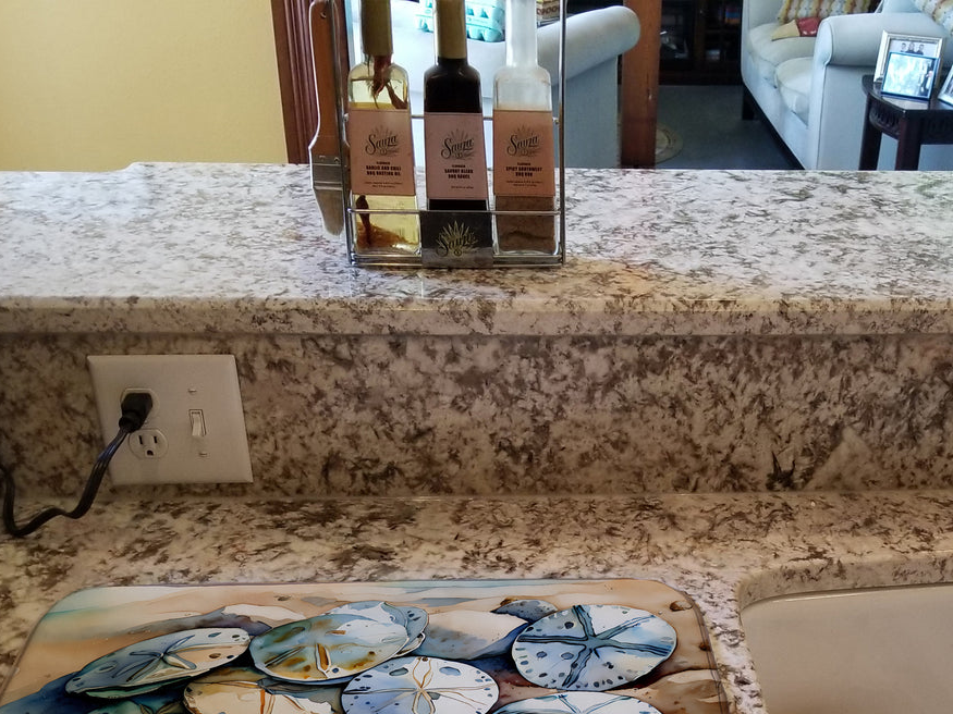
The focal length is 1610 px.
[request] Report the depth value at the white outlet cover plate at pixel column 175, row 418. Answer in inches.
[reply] ~46.0 inches
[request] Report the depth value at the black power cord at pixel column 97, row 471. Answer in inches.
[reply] ~45.1 inches
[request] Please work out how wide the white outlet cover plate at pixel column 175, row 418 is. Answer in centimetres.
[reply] ~10.8 centimetres
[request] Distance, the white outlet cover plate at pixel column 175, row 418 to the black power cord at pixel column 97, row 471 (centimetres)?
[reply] ~6.7 centimetres
